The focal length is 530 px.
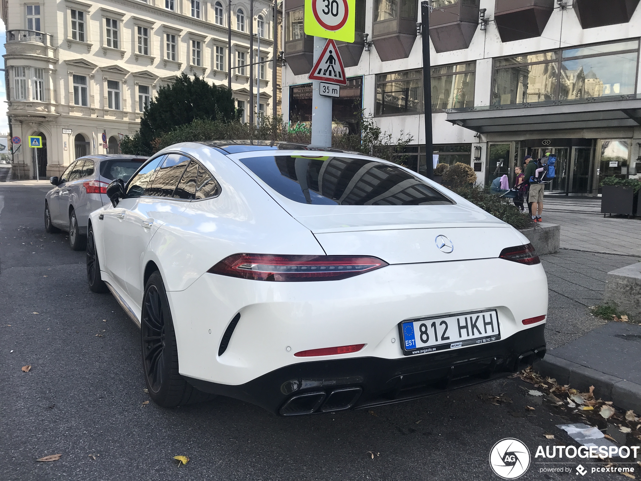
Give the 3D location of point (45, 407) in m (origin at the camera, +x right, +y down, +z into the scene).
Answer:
(-1.53, 0.93, 2.94)

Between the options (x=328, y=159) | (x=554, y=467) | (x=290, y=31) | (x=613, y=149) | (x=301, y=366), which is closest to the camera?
(x=301, y=366)

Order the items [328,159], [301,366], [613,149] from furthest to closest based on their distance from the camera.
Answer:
[613,149] → [328,159] → [301,366]

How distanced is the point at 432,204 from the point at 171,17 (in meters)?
47.1

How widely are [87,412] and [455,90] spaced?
26040mm

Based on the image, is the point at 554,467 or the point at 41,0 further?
the point at 41,0

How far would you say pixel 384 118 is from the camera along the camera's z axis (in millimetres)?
28922

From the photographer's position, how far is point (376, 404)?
2295 mm

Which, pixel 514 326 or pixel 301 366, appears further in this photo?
pixel 514 326

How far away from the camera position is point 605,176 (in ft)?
73.9

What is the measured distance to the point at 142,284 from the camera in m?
3.26

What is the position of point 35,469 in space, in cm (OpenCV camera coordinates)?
(-126, 101, 234)

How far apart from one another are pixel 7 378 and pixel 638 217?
15.4 metres

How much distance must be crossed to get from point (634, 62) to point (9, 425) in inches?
960

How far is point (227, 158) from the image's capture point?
119 inches

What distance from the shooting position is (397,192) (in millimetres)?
3033

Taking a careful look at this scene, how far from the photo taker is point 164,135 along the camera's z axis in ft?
47.8

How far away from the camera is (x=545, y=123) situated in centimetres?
2308

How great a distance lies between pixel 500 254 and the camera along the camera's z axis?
2578 millimetres

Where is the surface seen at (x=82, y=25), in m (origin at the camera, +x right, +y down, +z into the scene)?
(-17.82, -16.08, 39.50)

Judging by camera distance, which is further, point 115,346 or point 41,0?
point 41,0

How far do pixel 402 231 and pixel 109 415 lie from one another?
6.16 ft

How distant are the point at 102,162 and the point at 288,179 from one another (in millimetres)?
5819
